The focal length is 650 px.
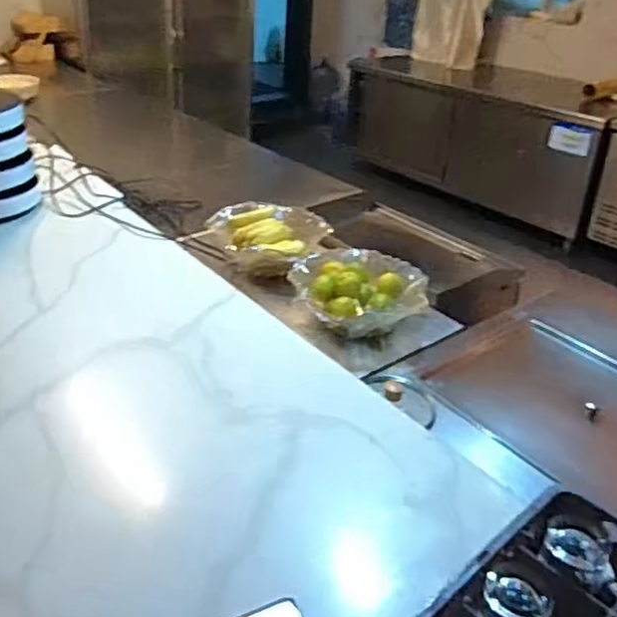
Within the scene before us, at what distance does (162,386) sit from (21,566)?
343 millimetres

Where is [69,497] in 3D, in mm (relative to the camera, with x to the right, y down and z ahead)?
(-306, 239, 841)

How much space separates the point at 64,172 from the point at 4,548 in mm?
1242

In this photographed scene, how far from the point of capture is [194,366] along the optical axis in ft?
3.56

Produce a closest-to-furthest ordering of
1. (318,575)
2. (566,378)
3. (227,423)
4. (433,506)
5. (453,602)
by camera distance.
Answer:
1. (453,602)
2. (318,575)
3. (433,506)
4. (227,423)
5. (566,378)

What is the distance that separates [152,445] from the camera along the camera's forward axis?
3.020 feet

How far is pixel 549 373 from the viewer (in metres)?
1.38

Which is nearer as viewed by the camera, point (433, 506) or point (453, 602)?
point (453, 602)

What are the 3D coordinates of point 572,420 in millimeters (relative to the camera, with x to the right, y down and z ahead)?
(498, 206, 1295)

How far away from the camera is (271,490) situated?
86.6cm

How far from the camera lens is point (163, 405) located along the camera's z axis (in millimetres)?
995

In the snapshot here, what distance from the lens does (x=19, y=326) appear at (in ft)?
3.90

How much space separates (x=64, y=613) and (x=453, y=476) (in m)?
0.51

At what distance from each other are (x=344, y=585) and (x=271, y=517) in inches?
4.61

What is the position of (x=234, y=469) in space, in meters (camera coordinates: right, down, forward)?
(-0.100, 0.213, 0.891)

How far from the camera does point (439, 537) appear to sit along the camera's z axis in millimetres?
829

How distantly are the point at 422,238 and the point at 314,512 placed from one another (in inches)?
44.01

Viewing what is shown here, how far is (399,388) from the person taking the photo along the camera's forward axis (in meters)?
1.21

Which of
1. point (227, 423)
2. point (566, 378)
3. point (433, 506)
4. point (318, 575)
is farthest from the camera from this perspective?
point (566, 378)

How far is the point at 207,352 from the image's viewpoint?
112.8 centimetres

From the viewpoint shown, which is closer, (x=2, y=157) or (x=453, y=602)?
(x=453, y=602)

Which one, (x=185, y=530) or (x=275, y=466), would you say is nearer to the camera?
(x=185, y=530)

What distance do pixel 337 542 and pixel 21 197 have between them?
4.243 ft
